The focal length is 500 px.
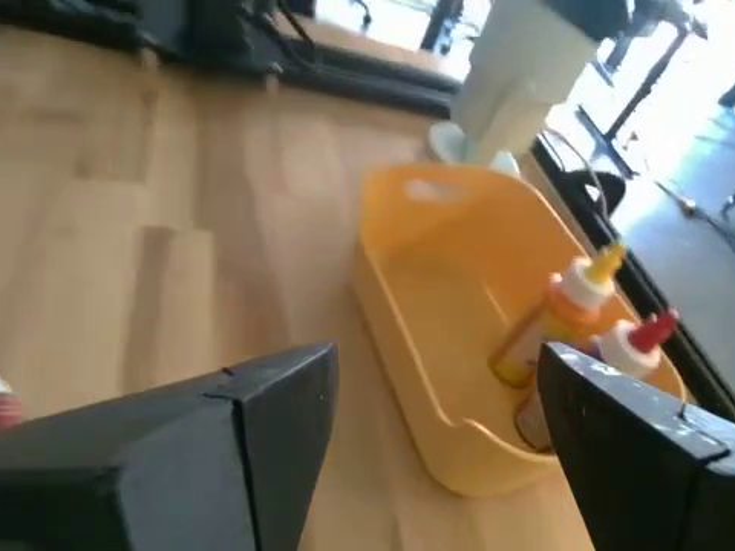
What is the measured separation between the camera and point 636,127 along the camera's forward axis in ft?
10.87

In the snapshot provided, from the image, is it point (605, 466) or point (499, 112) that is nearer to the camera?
point (605, 466)

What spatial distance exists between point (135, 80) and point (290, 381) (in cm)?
43.1

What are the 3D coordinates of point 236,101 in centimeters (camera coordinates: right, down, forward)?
(-11.7, -15.7, 45.3)

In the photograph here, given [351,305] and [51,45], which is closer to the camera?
[351,305]

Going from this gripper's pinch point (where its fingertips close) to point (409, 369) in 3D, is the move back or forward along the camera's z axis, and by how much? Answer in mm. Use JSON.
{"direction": "forward", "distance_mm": 148}

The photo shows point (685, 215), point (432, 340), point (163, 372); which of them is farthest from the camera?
point (685, 215)

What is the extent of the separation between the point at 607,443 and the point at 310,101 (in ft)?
1.56

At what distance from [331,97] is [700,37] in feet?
8.87

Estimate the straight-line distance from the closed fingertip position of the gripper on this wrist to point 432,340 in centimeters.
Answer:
22.7

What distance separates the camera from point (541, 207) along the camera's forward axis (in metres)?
0.34

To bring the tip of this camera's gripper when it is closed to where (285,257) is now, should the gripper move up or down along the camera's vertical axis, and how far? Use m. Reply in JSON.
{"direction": "up", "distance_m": 0.031}

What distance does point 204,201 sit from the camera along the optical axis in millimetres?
356

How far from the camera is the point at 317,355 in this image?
0.312ft

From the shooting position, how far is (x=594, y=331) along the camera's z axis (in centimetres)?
28.4

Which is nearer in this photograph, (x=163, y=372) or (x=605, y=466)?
(x=605, y=466)

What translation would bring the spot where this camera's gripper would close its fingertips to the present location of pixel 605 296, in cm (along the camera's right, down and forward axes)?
(11.4, -0.7, 15.5)

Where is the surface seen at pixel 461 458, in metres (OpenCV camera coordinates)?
(0.044, 0.085, 0.228)

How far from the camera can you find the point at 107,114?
1.268 ft

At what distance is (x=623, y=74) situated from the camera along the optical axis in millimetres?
3315

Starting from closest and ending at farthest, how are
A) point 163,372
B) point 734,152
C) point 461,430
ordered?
point 461,430 < point 163,372 < point 734,152

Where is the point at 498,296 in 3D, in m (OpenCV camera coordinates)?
(0.100, 0.016, 0.372)

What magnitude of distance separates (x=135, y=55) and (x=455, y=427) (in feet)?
1.40

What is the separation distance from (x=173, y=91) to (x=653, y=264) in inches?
91.55

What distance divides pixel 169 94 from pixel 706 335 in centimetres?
223.1

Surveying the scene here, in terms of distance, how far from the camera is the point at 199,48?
45.7cm

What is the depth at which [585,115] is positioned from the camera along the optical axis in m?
3.23
